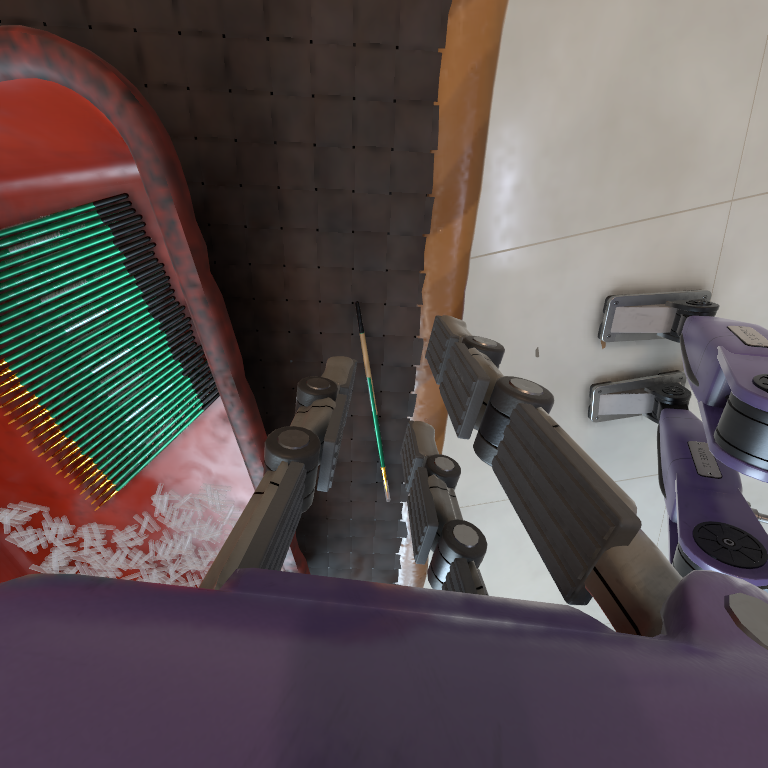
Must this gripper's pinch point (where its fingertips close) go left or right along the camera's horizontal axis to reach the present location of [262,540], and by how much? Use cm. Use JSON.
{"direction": "left", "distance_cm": 2.4}

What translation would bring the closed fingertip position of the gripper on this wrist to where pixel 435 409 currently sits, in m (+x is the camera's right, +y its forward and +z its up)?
(0.043, 0.146, -0.013)

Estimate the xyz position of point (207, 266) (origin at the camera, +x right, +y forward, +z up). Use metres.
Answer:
(-0.091, 0.179, 0.061)

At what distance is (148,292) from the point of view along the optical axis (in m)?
0.244

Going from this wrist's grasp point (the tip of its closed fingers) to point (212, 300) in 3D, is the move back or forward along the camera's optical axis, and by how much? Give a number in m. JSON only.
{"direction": "forward", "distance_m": 0.032}

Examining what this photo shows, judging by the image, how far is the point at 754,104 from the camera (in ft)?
1.956

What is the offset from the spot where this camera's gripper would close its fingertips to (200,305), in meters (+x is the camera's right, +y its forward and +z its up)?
(-0.095, 0.031, 0.049)

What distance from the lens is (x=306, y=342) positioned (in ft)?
0.874

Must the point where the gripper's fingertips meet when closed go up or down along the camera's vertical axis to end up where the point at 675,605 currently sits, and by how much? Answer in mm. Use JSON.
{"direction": "down", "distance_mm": 17}

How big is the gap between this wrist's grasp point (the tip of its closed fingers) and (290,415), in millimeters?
169

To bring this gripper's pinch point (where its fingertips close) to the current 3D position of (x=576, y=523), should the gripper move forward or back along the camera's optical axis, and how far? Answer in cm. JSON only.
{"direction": "back", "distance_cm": 8.9}

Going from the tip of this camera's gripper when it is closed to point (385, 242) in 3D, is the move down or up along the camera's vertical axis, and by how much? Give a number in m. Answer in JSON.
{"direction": "up", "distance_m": 0.106}

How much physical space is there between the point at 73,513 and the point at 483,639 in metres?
0.440

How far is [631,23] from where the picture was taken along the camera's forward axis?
0.549 meters

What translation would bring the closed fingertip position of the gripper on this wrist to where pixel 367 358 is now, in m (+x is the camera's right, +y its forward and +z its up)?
(-0.014, 0.121, 0.028)

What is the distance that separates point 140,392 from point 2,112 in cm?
17.4

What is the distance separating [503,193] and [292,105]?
0.557 metres

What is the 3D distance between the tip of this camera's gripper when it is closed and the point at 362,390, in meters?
0.141

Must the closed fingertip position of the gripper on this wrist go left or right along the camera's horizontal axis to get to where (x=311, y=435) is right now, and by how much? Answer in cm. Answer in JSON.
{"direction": "left", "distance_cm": 2.1}

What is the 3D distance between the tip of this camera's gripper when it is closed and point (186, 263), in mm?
121
